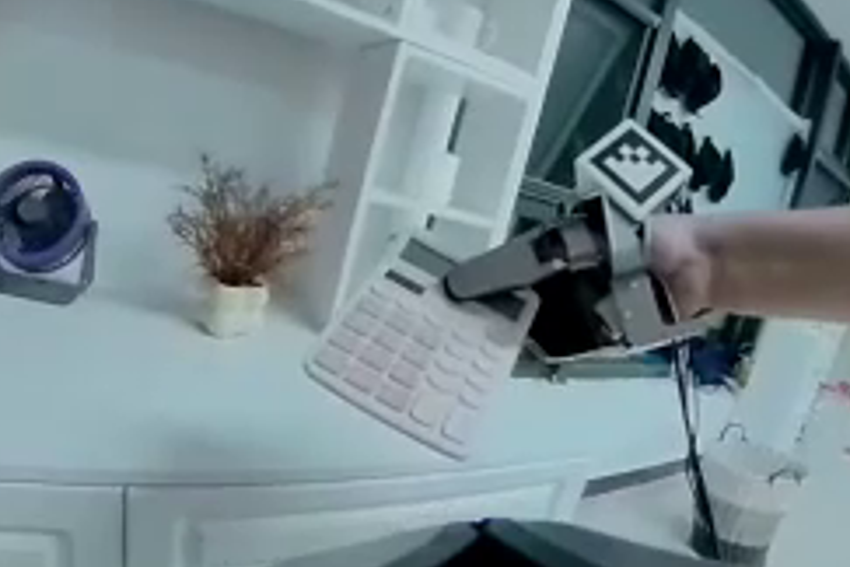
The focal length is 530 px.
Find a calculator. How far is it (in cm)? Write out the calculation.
Position in the image: (421, 351)
Edges: (354, 301), (501, 382)
Apparent size = √((501 − 354)² + (382 − 301)²) = 168 px
True size ≈ 11.1 cm
Distance from the camera = focal length × true size ÷ apparent size = 530 × 11.1 ÷ 168 = 35.0 cm
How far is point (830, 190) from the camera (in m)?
3.104
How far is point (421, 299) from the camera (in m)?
0.365
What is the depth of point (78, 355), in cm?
54.8
